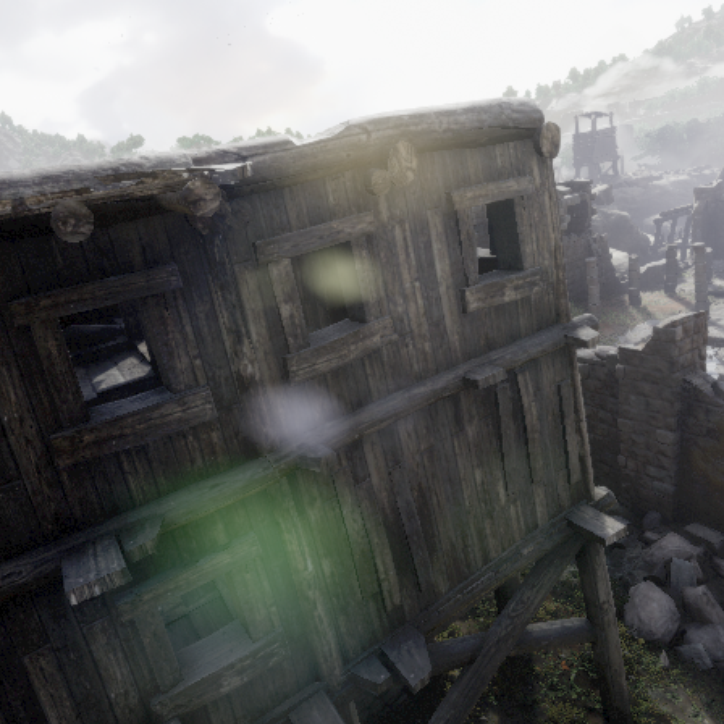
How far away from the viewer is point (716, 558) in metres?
11.9

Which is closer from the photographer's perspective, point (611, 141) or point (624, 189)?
point (624, 189)

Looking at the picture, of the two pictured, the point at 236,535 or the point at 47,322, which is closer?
the point at 47,322

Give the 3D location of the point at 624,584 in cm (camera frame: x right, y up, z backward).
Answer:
(582, -493, -1231)

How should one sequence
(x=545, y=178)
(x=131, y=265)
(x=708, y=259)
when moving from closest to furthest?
(x=131, y=265)
(x=545, y=178)
(x=708, y=259)

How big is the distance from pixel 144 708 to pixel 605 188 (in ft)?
165

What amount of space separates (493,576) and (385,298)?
4.09 metres

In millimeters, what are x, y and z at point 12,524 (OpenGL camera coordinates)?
(-2830, -1305, -4038)

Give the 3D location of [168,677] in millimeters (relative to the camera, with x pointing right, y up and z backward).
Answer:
(-1836, -2971, -4907)

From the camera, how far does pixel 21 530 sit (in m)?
4.08

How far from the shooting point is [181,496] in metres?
4.67

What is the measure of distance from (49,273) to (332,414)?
297 centimetres

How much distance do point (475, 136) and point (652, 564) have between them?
10.9m

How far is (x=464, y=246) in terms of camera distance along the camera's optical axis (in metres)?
6.05

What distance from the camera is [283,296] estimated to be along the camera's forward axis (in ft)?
16.3

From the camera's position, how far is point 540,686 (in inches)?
395

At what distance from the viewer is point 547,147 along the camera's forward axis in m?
6.46

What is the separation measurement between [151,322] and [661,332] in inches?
447

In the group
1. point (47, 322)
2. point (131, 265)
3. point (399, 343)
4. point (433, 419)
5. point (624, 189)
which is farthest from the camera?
point (624, 189)

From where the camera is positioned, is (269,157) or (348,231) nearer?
(269,157)

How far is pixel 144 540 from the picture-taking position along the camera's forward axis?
4.25 metres

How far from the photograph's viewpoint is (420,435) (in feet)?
20.2

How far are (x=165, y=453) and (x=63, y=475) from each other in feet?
2.75
